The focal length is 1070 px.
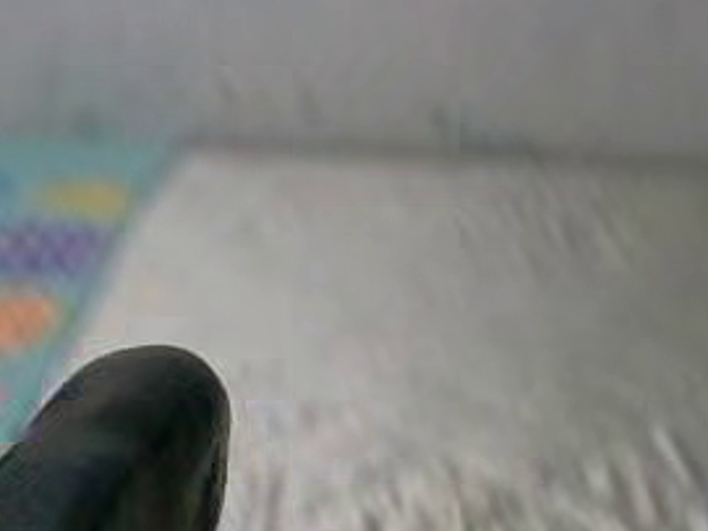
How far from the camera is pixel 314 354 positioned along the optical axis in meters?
1.01

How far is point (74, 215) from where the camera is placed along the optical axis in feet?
4.33

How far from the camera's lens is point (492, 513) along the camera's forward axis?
2.569 feet

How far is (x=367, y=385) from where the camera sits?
3.143ft

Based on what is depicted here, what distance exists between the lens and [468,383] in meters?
0.97

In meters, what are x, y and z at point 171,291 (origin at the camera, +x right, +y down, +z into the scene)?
(-0.187, 0.029, 1.141)

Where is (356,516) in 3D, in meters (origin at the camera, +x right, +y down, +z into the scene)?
(0.003, 0.186, 0.779)

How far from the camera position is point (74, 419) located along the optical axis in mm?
85

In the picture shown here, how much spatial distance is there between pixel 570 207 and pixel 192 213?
1.612 ft

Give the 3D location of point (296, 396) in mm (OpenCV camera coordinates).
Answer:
(-48, 116, 941)

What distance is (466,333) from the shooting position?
1063 millimetres

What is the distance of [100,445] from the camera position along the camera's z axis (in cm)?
8.0

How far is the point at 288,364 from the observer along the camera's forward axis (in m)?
0.99
